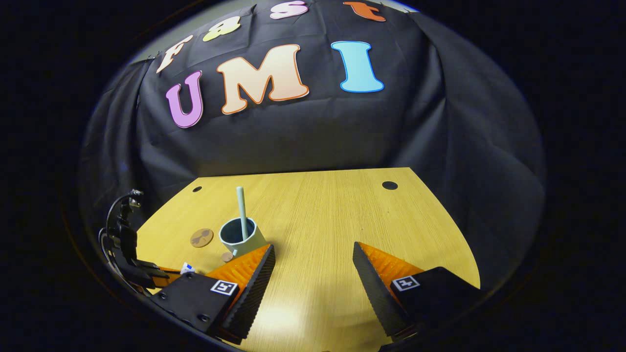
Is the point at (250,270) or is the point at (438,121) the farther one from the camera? the point at (438,121)
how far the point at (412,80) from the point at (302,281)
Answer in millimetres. 821 mm
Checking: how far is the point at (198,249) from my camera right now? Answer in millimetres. 305 mm
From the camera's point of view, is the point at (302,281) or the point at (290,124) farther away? the point at (290,124)
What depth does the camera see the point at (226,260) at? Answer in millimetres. 190 mm
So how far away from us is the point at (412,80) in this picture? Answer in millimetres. 421 mm
